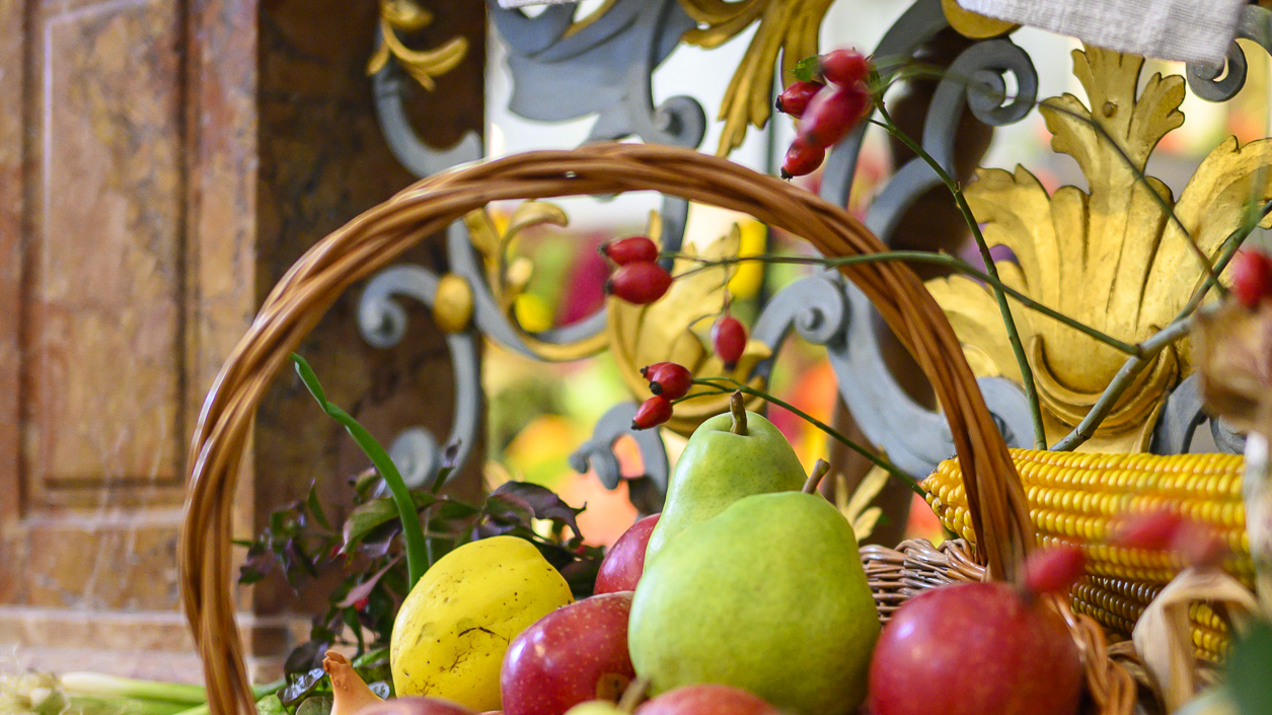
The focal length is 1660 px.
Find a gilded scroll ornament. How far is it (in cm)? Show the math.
Position in the image: (1112, 246)
Opposite edges: (1046, 422), (1182, 79)
Apparent size = √((1182 − 1046)² + (422 − 79)²) = 369 px
Actual size ≈ 21.3 cm
Distance from the camera = focal length × actual size ÷ apparent size = 1660 × 21.3 ÷ 369 = 95.8 cm
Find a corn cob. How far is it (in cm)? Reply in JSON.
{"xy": [1108, 503], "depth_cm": 67.2}
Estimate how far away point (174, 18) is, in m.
1.208
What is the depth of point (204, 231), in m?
1.210
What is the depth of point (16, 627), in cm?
130.1
